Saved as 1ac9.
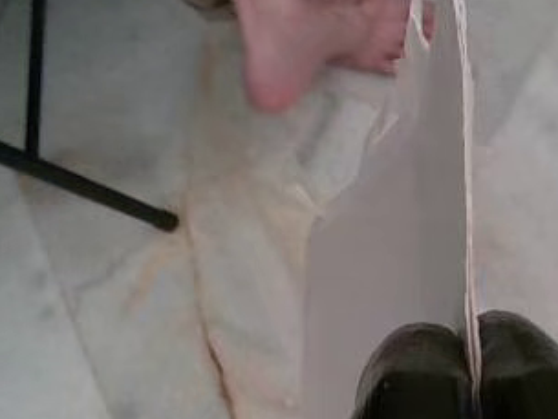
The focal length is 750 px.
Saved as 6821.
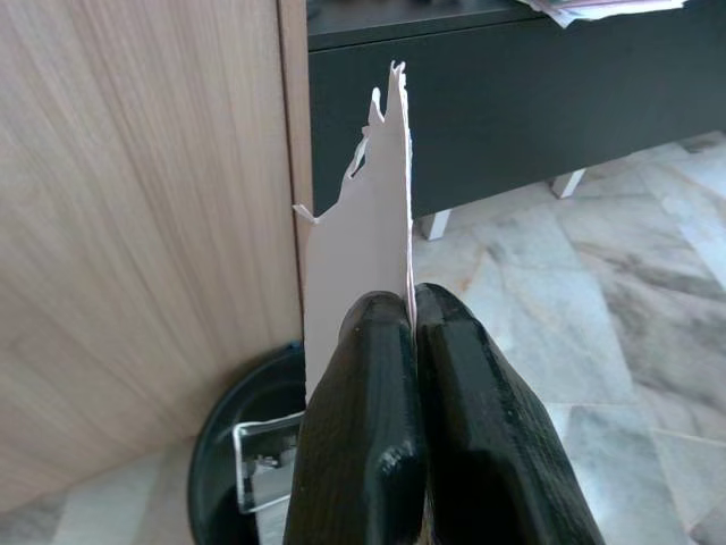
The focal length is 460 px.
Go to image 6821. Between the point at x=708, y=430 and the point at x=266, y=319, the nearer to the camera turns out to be the point at x=266, y=319.
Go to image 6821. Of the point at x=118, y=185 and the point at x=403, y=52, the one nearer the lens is the point at x=118, y=185.
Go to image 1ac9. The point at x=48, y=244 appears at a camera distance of 96 cm.
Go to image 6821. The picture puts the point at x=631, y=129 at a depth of 89 cm.
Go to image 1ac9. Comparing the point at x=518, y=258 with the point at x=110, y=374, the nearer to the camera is the point at x=518, y=258.
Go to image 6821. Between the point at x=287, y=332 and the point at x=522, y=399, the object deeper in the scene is the point at x=287, y=332.
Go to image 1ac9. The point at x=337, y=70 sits 88 cm from the camera.
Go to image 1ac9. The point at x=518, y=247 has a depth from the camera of 72 cm.
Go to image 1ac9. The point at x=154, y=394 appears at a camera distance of 82 cm.
